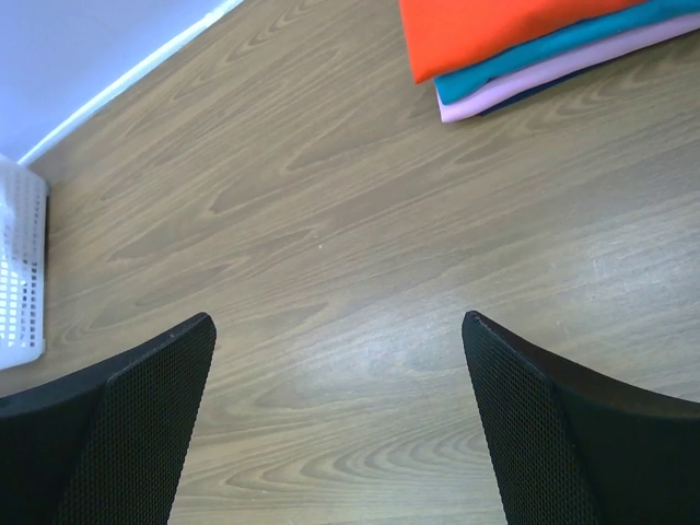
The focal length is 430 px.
(1) After a 36 cm push forward along its pointing axis, is the end effector still shy of the cloth at column 457, row 84?
Solution: no
(2) how much left or right till im lined up with the cloth at column 457, row 84
Solution: 8.2 cm right
